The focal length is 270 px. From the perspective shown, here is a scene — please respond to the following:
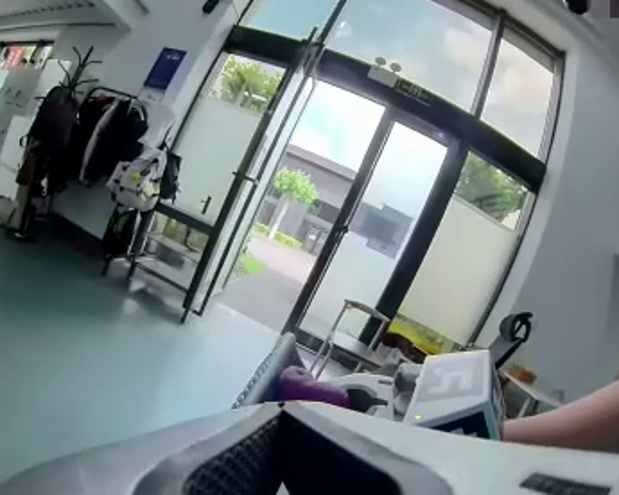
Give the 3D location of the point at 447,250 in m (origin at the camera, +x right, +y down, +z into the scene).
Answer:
(1.326, 0.013, 2.511)

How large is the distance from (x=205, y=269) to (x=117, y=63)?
2500mm

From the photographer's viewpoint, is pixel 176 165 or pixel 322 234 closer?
pixel 176 165

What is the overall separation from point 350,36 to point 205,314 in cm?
314.2

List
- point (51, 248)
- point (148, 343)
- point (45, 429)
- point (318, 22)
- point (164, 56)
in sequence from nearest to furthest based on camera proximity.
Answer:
point (45, 429) → point (148, 343) → point (51, 248) → point (164, 56) → point (318, 22)

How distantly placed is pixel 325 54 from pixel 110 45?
2.37 metres

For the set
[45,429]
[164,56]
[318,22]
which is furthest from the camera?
[318,22]

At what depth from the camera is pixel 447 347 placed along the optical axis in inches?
99.04

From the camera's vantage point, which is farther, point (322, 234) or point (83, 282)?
point (322, 234)

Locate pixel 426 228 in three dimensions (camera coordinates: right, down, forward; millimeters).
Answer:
(1082, -182, 2468)

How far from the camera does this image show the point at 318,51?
1941 mm

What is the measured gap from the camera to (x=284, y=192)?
2.58m

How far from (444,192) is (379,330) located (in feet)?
4.66

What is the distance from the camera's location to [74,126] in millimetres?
1678

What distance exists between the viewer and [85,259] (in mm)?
1959

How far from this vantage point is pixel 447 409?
170 millimetres

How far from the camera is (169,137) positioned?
7.320 ft

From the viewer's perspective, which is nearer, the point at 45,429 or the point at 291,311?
the point at 45,429

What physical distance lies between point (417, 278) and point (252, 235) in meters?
1.63

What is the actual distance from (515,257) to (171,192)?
10.835 ft

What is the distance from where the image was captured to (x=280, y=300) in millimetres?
2595

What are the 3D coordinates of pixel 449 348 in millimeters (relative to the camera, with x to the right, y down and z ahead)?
(1428, 992, 2514)

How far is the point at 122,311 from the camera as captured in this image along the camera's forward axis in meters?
1.60
